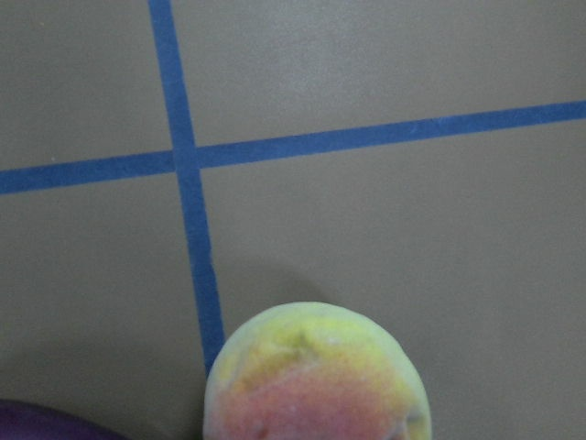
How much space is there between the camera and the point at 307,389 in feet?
0.389

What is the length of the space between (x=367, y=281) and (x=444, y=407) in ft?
0.219

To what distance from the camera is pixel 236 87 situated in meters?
0.194

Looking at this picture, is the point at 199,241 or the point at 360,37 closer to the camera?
the point at 199,241

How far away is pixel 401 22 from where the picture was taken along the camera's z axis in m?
0.212

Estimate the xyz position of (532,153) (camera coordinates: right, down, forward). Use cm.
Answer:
(12.2, -3.3, 21.5)

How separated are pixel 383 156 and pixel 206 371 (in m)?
0.125

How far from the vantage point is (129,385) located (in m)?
0.171

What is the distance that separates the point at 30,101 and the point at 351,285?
0.525 feet

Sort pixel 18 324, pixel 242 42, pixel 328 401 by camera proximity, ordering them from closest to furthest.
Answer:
pixel 328 401
pixel 18 324
pixel 242 42

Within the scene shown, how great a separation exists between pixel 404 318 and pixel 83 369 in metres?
0.138

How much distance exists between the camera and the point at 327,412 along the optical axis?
0.384 feet

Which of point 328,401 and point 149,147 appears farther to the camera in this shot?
point 149,147

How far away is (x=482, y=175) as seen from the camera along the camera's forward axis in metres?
0.209

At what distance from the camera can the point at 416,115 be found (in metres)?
0.207

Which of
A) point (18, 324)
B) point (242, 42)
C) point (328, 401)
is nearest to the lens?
point (328, 401)

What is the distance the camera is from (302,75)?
20.0 centimetres

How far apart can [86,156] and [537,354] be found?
0.226m

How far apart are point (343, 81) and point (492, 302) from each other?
0.128 m

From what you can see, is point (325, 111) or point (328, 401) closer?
point (328, 401)

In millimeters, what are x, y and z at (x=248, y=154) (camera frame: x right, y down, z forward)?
(-20, -29, 192)

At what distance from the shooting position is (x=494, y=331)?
200mm

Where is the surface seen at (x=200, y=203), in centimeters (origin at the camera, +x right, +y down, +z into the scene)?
(-4.1, -0.6, 18.5)
